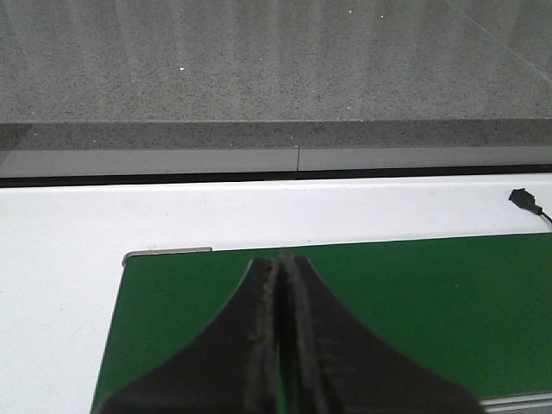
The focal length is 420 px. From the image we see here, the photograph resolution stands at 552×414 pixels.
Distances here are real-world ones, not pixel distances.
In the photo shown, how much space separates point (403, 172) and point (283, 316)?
1.746ft

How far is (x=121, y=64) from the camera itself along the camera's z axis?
63.4 centimetres

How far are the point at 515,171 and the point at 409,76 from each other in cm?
20.5

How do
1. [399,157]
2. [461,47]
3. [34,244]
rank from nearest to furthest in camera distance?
[34,244]
[399,157]
[461,47]

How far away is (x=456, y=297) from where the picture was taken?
14.11 inches

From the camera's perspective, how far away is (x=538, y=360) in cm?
31.3

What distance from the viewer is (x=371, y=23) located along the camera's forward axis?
0.800 m

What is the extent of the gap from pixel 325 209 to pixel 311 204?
1.9 cm

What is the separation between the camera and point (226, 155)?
56.0cm

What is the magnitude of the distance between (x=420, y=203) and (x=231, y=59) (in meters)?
0.357

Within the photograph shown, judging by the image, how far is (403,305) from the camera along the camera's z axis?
1.152ft

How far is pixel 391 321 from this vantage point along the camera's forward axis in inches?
13.36

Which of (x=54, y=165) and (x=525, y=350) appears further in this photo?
(x=54, y=165)

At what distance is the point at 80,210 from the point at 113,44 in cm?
30.7

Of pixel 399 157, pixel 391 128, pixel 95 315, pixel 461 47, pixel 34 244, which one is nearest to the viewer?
pixel 95 315

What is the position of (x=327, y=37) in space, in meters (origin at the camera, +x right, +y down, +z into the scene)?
(0.088, -0.263, 0.744)

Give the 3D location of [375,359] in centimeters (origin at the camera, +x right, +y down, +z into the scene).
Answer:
(1.6, 2.7, 6.7)

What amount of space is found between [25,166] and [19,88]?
4.22 inches

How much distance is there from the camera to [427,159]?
0.594 metres

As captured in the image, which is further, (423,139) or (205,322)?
(423,139)

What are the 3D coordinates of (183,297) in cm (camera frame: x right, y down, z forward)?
(-7.8, 9.1, 35.2)

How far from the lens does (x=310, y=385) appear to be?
65mm
